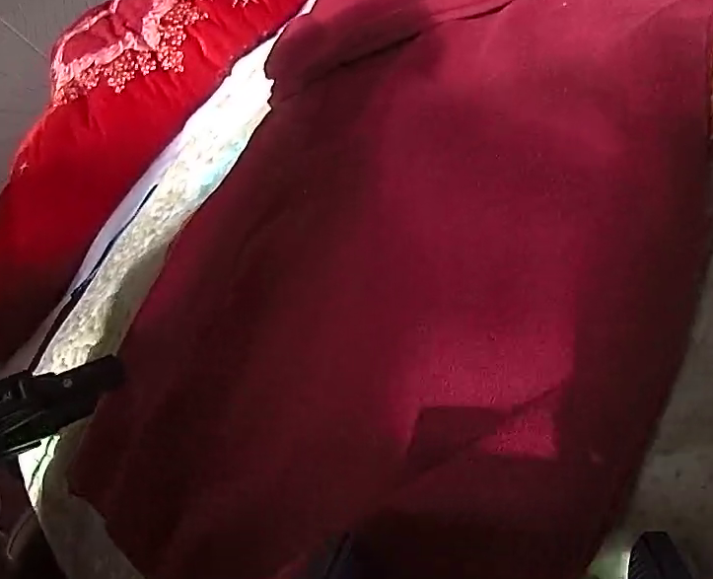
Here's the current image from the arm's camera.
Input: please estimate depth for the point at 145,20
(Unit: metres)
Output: 0.754 metres
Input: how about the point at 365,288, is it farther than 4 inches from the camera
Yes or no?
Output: yes
